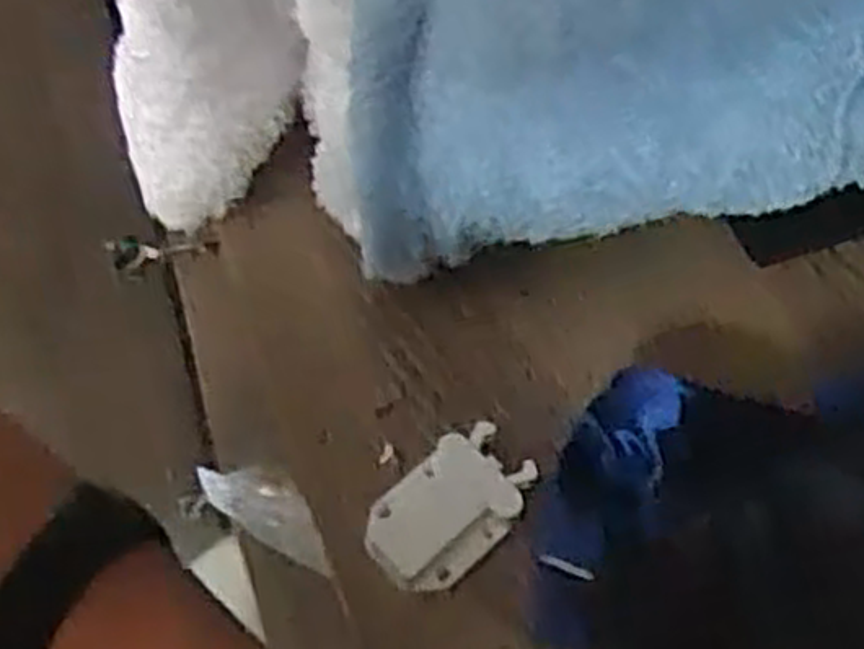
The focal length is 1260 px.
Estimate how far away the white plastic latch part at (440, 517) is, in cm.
48.6
